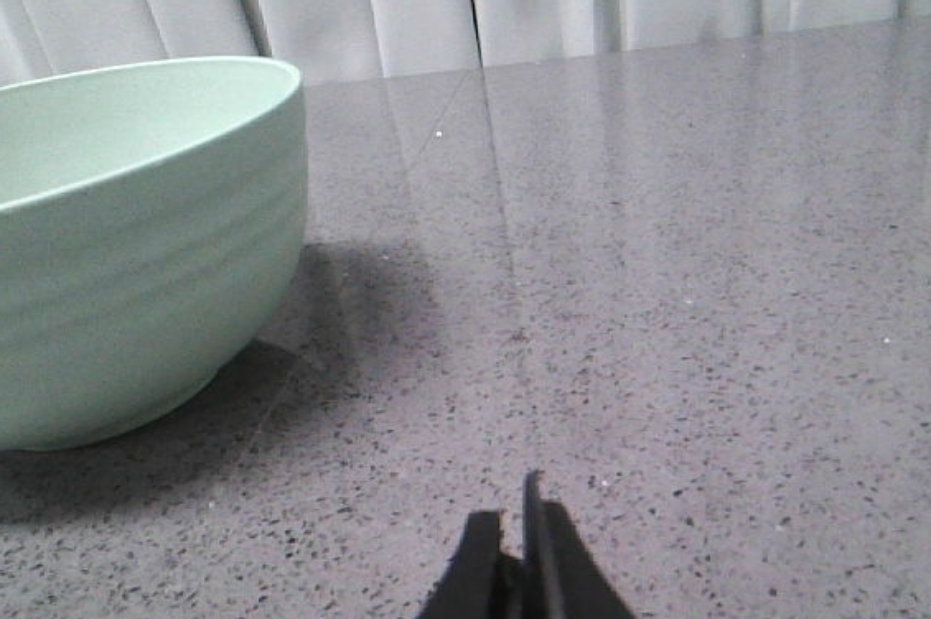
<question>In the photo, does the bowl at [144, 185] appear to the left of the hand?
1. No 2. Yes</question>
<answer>2.</answer>
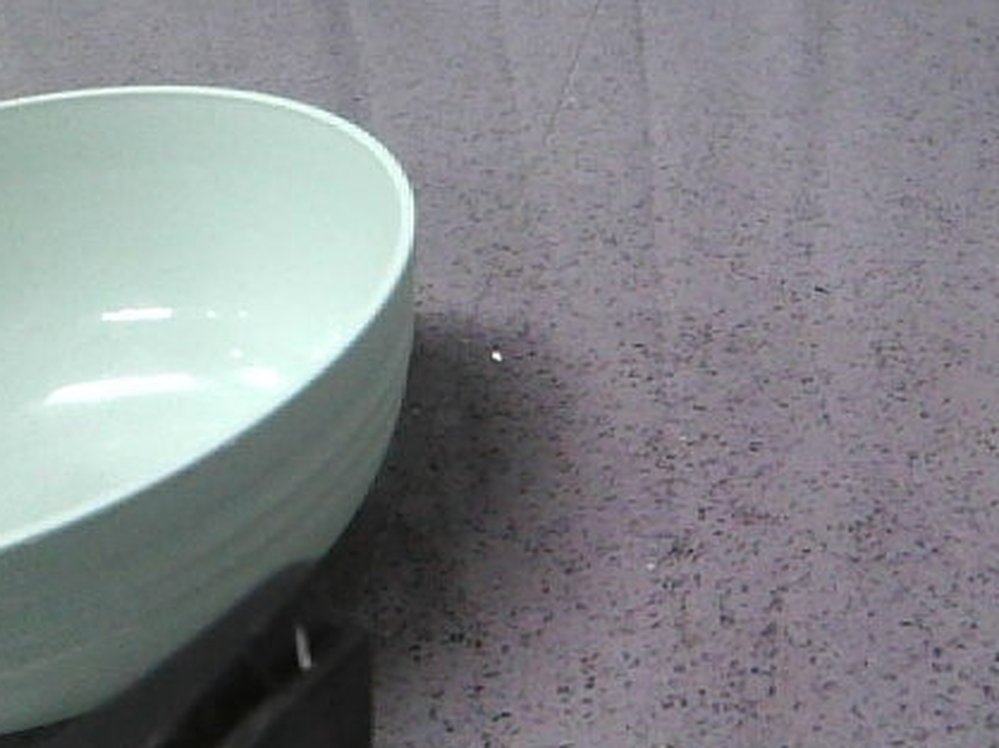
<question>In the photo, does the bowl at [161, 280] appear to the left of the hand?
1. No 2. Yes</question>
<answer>2.</answer>
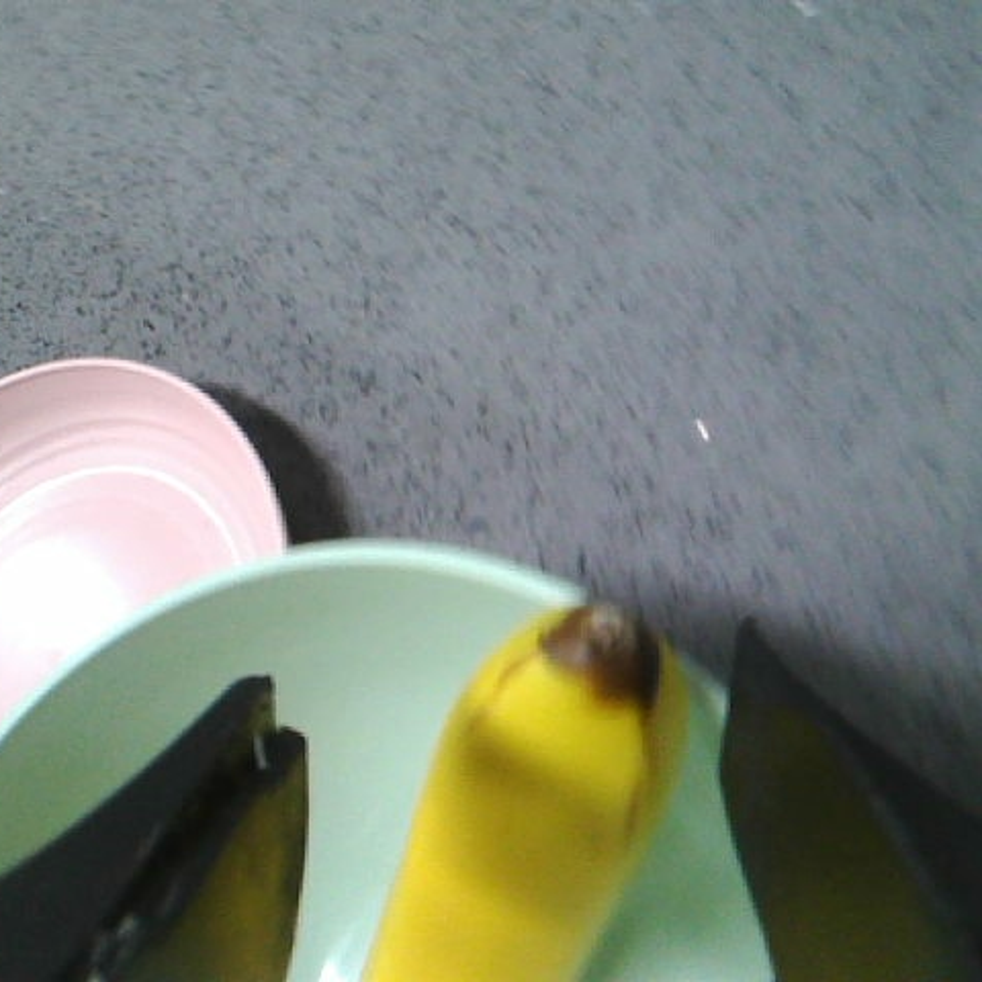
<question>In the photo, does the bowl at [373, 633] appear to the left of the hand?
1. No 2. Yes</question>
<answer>2.</answer>
